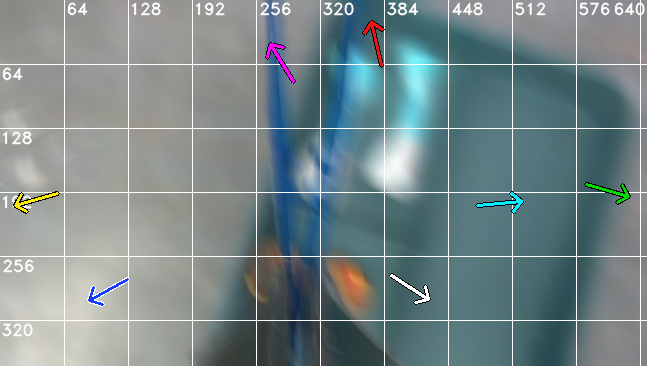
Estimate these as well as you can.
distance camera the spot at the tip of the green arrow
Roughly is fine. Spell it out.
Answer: twenty-eight centimetres
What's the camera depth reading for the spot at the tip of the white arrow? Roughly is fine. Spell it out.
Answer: twenty-six centimetres
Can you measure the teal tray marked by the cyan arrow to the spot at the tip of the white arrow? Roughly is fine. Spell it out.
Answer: seven centimetres
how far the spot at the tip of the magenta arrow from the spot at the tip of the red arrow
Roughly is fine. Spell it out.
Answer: five centimetres
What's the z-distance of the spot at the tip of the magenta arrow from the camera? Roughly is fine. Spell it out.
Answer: twenty-eight centimetres
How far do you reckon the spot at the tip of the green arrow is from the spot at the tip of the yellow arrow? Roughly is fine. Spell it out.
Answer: thirty centimetres
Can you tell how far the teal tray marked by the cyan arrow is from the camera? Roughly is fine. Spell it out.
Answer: twenty-eight centimetres
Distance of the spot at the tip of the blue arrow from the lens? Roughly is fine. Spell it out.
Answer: twenty-five centimetres
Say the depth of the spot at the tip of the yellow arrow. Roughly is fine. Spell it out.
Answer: twenty-five centimetres
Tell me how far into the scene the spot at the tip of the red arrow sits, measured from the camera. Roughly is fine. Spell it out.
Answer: twenty-eight centimetres
